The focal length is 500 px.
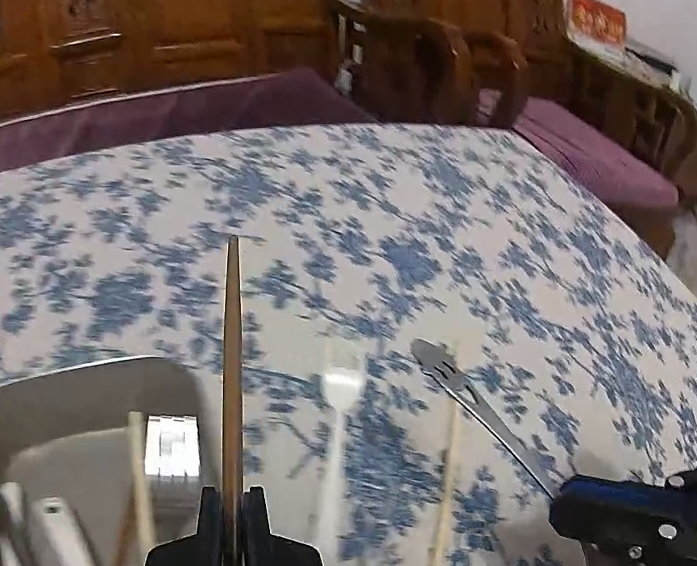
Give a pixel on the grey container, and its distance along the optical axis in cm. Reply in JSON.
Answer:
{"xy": [41, 408], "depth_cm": 21.0}

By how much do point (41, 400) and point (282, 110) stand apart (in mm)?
851

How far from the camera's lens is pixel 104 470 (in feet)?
0.72

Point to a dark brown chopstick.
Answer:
(232,348)

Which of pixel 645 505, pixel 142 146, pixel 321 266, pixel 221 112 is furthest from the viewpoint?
pixel 221 112

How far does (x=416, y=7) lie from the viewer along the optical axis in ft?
3.99

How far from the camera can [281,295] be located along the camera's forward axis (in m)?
0.35

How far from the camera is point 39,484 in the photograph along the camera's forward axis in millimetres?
206

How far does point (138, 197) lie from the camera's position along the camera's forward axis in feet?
1.43

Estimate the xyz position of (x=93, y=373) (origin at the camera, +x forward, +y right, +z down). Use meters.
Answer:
(0.212, -0.121, 0.041)

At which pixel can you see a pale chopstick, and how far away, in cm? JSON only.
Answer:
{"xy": [139, 477], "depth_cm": 21.6}

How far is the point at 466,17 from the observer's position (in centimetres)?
127.2

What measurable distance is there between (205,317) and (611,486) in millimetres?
263

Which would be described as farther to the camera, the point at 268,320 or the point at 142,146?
the point at 142,146

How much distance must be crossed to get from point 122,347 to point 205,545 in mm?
237

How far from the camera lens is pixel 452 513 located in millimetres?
242

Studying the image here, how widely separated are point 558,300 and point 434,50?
0.54m

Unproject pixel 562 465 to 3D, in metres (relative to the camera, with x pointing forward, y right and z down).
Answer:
(0.277, 0.139, 0.105)

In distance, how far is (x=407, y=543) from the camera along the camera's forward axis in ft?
0.73

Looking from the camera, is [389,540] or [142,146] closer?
[389,540]
